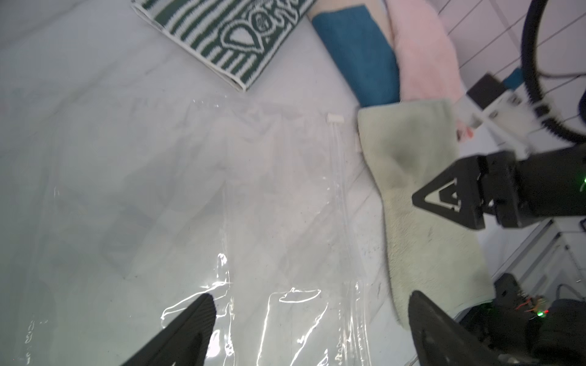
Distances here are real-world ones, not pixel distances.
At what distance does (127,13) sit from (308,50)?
248mm

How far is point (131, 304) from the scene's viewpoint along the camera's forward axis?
209 millimetres

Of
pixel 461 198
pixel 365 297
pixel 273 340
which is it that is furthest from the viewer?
pixel 365 297

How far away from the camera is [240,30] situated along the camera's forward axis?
293mm

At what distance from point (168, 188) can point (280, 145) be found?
0.147 metres

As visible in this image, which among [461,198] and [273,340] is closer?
[461,198]

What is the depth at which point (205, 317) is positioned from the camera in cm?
8.3

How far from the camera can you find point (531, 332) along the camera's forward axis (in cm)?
27.6

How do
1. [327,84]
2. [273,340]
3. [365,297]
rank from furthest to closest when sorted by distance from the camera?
1. [327,84]
2. [365,297]
3. [273,340]

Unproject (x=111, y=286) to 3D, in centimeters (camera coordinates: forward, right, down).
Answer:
(20.8, -19.5, 9.7)

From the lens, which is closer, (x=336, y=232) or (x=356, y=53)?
(x=336, y=232)

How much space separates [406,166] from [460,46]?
357 millimetres

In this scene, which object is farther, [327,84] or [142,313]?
[327,84]

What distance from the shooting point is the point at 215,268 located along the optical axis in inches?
9.36

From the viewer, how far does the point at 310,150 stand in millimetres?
304

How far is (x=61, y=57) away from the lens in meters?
0.235

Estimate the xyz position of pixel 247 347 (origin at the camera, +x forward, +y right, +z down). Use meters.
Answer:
(0.232, -0.063, 0.174)

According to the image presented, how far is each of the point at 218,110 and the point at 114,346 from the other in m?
0.261

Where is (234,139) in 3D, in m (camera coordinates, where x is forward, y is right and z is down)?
(0.274, -0.092, -0.055)

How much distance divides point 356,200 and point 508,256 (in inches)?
13.05

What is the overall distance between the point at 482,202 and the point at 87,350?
0.388 metres

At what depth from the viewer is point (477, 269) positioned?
355 millimetres

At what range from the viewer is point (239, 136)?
0.277 meters
